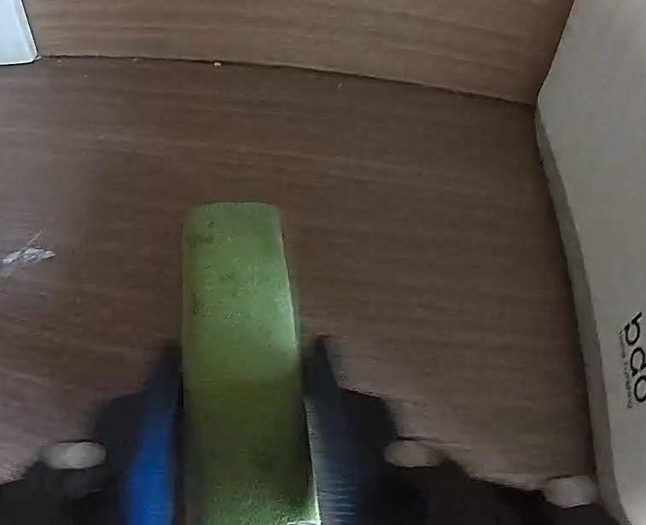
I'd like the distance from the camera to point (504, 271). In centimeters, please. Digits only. 15.7
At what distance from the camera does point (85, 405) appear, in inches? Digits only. 4.7
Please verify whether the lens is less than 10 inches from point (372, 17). Yes
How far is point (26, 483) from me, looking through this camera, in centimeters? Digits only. 6.6
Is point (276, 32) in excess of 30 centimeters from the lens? No
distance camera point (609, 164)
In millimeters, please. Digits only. 131
